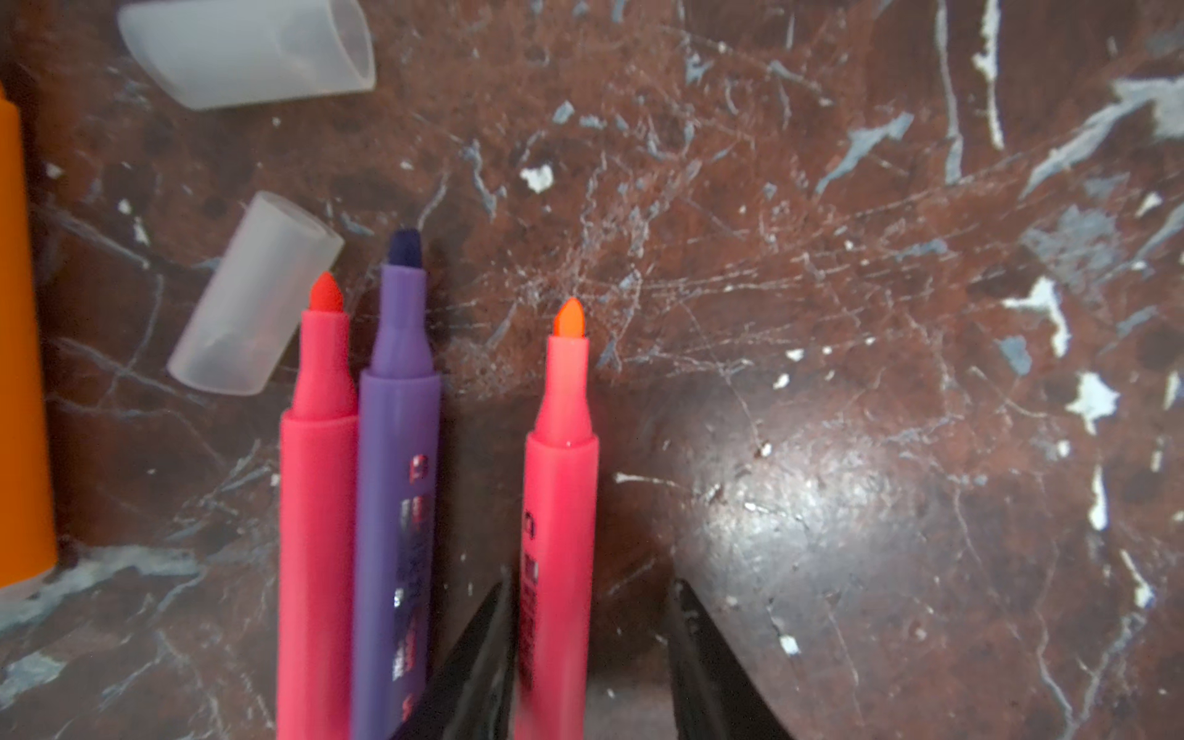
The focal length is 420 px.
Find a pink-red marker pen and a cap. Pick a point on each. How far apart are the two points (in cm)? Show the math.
Pink-red marker pen: pixel (561, 443), depth ≈ 8.1 cm
Cap: pixel (285, 248), depth ≈ 7.7 cm
Gap in the image plane ≈ 6.2 cm
Depth gap = 8.1 − 7.7 = 0.4 cm
Total distance = √(gap in the image plane² + depth gap²) = √(6.2² + 0.4²) = 6.2 cm
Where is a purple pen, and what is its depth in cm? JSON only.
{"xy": [401, 381], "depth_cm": 7.9}
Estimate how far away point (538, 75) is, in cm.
8.3
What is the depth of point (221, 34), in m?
0.074
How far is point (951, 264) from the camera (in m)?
0.087
